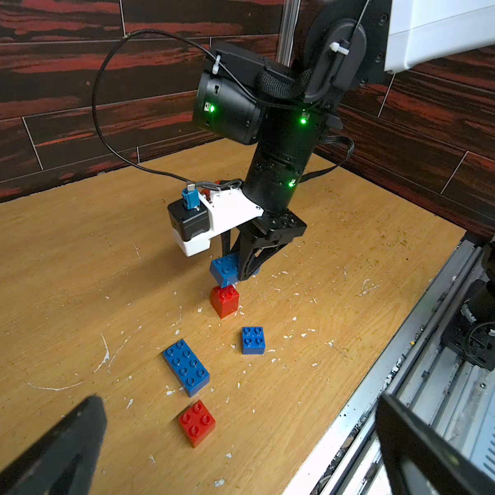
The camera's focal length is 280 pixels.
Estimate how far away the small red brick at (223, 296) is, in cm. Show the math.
Physical size ≈ 5.2 cm
Opposite edges: (217, 286), (234, 313)
Size in the image = sqrt((234 - 217)^2 + (313 - 286)^2) = 32 px
Distance = focal length * physical size / size in the image = 280 * 5.2 / 32 = 45.5 cm
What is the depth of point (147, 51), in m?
0.62
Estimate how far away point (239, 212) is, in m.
0.28
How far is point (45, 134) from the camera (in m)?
0.57
